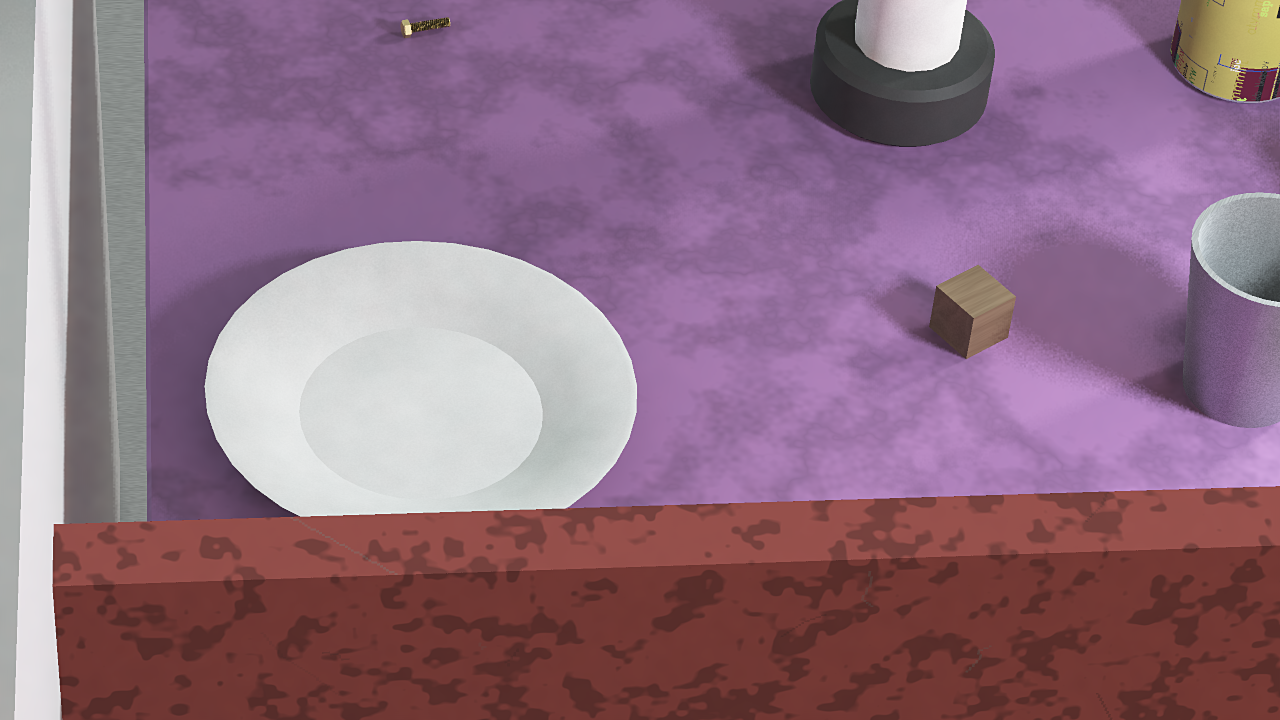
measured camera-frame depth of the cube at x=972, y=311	1.51 m.
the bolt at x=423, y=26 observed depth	1.66 m.
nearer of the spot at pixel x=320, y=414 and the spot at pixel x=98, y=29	The spot at pixel x=320, y=414.
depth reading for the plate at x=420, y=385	1.49 m.
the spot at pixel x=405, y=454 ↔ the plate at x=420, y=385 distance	0.04 m.
